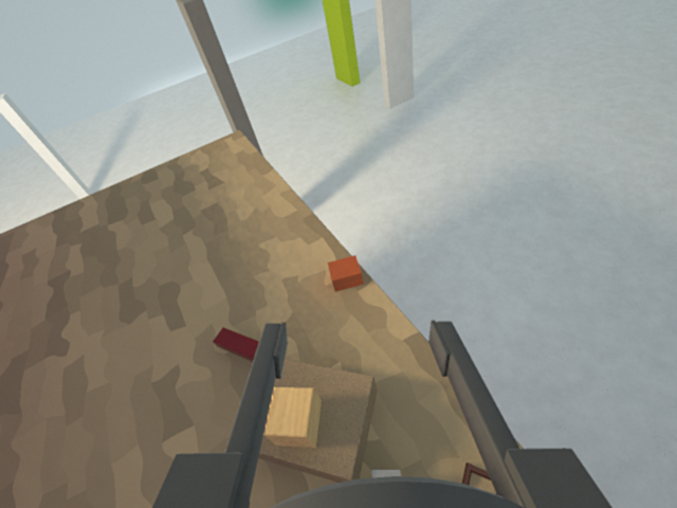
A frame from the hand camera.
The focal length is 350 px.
Q: For this image, determine the depth of the block near (293, 417). Measure in cm.
A: It's roughly 35.4 centimeters from the lens.
Q: Judging from the image, how far is the block near (293, 417) from the hex key near (473, 470) in cm?
A: Approximately 19.2 centimeters.
Q: Who's farther from the camera here, the spot at (542, 235) or the box near (334, 423)?
A: That would be the spot at (542, 235).
Q: Estimate the depth separation of the spot at (524, 241) relative to the spot at (290, 413). Measure in cm.
A: Just about 121.7 centimeters.
Q: Based on this photo, what's the distance between the box near (334, 423) and the spot at (641, 486) in cm?
A: Close to 109.3 centimeters.
Q: What is the distance between the spot at (604, 133) and the spot at (542, 235), measured point to point in cm?
A: ~91.7 centimeters
Q: Work out how far the hex key near (473, 470) is from the camera's viewpoint. Measure in cm.
A: Maybe 36.0 centimeters.
Q: Is the distance from the camera to the spot at (641, 486) smaller than the distance from the camera to the spot at (363, 349)? (Y/N)
A: N.
